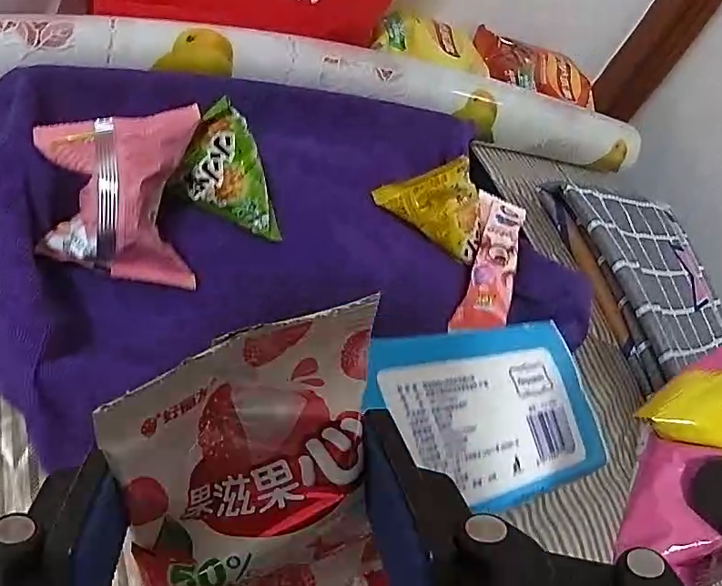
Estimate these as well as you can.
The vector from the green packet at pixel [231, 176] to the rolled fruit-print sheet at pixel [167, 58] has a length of 3.9 inches.
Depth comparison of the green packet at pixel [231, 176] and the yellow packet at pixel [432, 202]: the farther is the yellow packet.
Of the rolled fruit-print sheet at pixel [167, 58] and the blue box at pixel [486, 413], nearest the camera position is the blue box.
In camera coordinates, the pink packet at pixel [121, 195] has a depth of 8.8 inches.
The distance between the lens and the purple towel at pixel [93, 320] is 9.4 inches.
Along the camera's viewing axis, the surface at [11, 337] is 7.1 inches out.
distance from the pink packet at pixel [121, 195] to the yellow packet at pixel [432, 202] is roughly 8.2 inches
